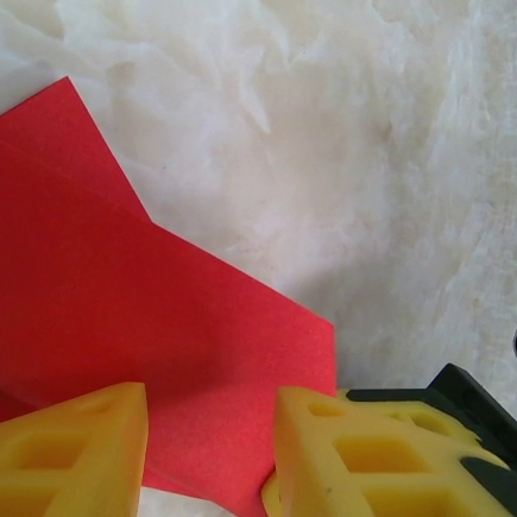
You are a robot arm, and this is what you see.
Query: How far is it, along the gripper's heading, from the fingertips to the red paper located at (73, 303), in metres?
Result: ~0.006 metres
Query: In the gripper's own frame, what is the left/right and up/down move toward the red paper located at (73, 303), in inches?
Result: Left 1.1 inches; up 0.8 inches
